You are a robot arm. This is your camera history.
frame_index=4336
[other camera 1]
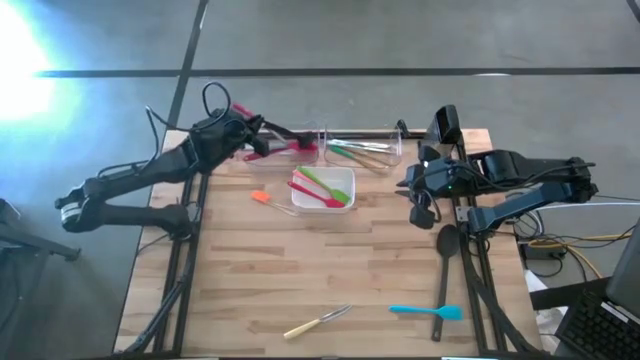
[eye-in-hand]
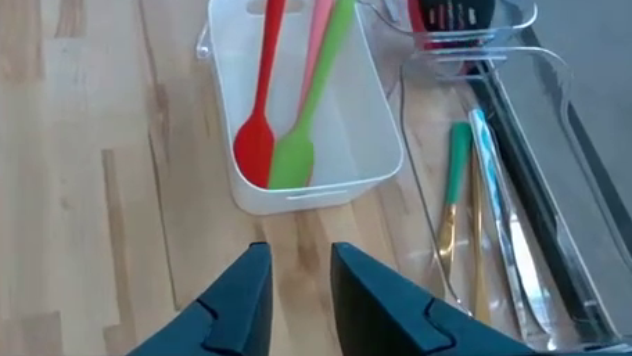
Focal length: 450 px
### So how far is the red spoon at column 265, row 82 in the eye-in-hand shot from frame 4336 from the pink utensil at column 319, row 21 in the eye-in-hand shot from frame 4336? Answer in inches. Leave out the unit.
3.0

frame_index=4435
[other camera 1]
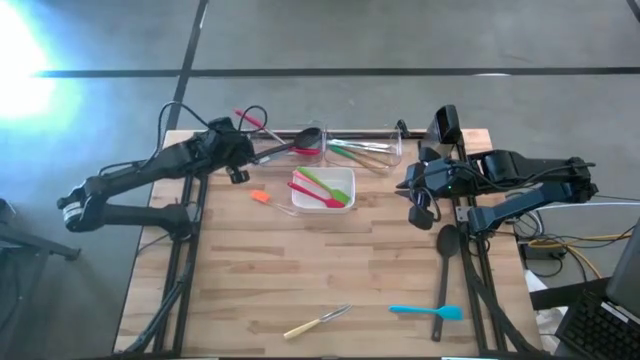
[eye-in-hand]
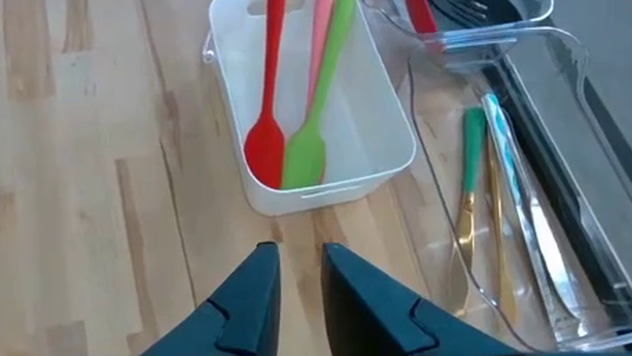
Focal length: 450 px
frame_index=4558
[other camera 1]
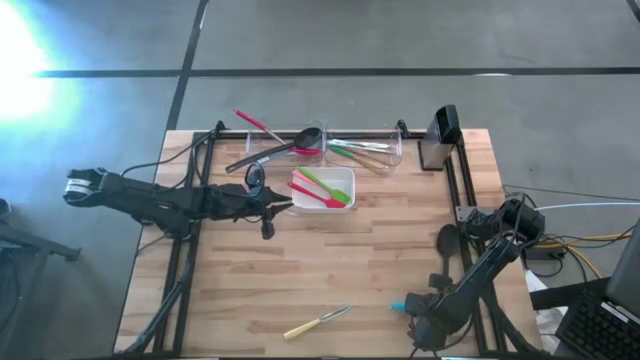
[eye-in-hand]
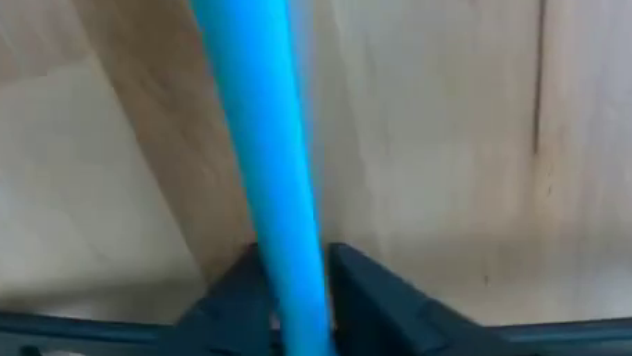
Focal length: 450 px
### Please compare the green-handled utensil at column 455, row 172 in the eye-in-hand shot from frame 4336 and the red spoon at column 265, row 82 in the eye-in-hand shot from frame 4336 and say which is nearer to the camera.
red spoon

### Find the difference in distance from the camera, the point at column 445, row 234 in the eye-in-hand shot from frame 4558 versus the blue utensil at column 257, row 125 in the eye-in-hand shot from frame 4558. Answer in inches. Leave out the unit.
1.6

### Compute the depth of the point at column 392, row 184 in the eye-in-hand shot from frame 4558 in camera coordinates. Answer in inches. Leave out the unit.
4.0

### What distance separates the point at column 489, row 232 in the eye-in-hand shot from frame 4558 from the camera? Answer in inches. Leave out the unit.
4.5

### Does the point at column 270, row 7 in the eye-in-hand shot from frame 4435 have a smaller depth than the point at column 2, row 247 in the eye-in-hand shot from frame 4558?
No.

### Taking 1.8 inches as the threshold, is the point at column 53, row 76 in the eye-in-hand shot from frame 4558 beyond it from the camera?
Yes.

